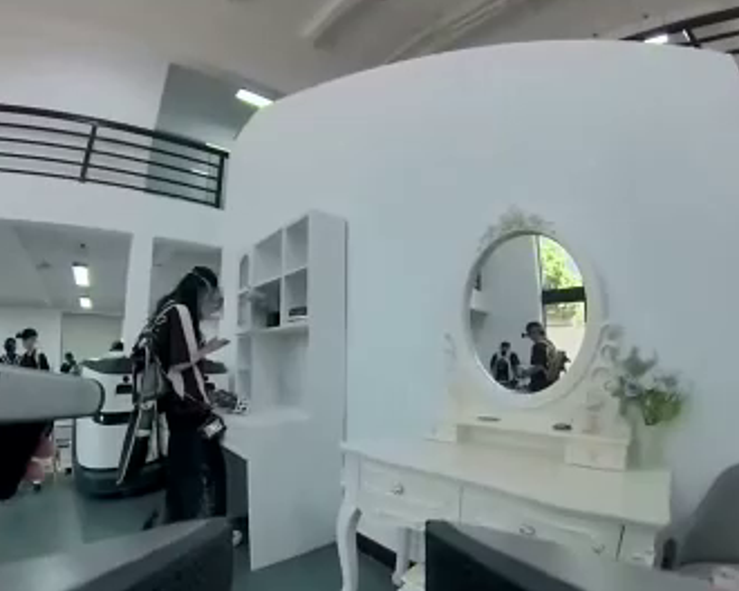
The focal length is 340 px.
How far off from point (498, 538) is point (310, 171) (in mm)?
2443

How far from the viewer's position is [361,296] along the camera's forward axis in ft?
5.787

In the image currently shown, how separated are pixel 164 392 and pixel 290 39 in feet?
17.542

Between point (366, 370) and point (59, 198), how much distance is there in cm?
328.4

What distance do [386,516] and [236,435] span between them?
2.810 ft

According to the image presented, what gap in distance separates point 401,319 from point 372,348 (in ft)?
0.740

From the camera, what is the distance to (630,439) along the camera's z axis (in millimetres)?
791

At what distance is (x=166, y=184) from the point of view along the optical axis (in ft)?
10.692

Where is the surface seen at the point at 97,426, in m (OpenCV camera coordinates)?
(-1.839, 0.840, 1.737)

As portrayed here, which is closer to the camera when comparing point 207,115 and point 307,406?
point 307,406

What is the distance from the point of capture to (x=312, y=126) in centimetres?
236.6

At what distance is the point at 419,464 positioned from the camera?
0.906m

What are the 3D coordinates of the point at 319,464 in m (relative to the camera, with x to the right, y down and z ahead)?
(-0.246, 0.867, 1.585)

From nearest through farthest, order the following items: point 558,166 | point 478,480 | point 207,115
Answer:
point 478,480
point 558,166
point 207,115

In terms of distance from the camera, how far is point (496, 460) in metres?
0.941

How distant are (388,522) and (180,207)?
347.8cm

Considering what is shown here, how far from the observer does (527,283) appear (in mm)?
1196

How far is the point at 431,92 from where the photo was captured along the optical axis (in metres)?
1.617

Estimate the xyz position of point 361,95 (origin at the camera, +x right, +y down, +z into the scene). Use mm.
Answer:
(-23, -1245, 2013)

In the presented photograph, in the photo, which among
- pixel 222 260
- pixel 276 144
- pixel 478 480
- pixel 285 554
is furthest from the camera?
pixel 222 260

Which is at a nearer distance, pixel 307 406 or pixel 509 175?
pixel 509 175

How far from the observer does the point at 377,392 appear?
1590 millimetres

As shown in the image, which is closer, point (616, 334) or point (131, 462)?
point (616, 334)
